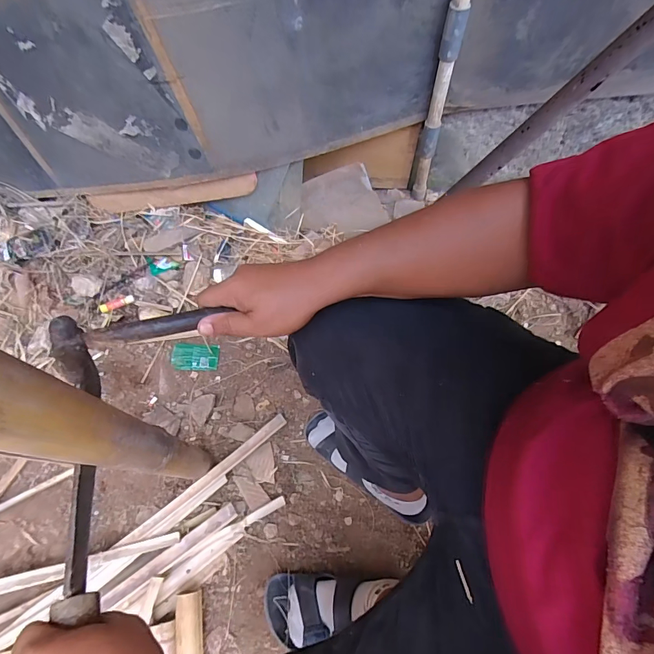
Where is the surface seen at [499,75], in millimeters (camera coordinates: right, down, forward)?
(343, -499, 770)

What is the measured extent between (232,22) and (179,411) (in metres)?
0.697

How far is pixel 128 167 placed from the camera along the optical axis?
877 millimetres

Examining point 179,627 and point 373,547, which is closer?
point 179,627

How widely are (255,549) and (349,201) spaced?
76.1 cm

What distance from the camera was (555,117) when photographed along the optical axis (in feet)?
2.312

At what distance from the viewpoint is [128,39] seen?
65.0 centimetres

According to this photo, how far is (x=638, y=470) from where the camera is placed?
0.736ft

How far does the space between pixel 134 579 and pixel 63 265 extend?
27.60 inches

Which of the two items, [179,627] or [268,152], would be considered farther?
[268,152]

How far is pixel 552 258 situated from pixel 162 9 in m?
0.698

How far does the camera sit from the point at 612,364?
248 mm

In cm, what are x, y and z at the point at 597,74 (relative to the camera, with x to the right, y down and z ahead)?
(43.9, -41.0, 63.1)

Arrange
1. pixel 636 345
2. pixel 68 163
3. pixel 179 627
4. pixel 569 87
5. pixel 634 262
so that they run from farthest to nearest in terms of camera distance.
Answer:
pixel 68 163 > pixel 569 87 > pixel 179 627 > pixel 634 262 > pixel 636 345

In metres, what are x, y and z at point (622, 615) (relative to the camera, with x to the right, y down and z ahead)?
(0.154, 0.150, 0.203)

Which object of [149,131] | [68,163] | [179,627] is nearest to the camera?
[179,627]

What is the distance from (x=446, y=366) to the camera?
396mm

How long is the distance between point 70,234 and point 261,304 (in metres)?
0.852

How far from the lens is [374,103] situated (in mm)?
766

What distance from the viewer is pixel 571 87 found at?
67.4cm

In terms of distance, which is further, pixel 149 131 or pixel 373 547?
pixel 149 131

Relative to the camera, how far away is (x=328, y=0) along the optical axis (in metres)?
0.614

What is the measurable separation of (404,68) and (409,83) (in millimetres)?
32
